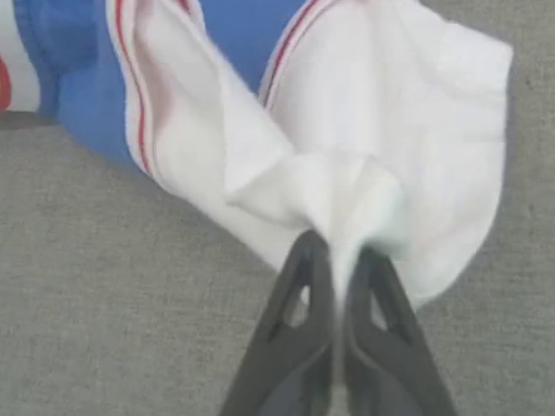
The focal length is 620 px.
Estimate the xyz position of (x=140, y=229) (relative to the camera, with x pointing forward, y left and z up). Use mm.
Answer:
(216, 46, -7)

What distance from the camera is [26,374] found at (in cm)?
21.7

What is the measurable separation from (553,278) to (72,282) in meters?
0.159

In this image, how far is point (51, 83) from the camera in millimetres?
247

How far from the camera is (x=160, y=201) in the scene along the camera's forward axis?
0.218m

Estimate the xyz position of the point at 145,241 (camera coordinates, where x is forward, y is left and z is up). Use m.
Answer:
(0.213, 0.044, -0.011)

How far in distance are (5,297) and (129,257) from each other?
0.059 m

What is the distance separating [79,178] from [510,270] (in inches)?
6.50

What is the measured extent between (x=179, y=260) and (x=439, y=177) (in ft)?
0.317

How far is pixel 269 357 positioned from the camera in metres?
0.078

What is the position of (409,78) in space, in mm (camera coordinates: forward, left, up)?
(153, -34, 33)

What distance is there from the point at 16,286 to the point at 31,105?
75 millimetres

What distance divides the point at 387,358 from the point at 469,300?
0.274ft

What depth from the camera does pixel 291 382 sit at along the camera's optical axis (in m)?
0.074

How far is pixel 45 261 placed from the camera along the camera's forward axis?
0.234 m

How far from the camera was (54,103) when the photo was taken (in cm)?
25.7

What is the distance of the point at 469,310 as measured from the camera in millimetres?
152

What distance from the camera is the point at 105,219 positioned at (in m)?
0.227
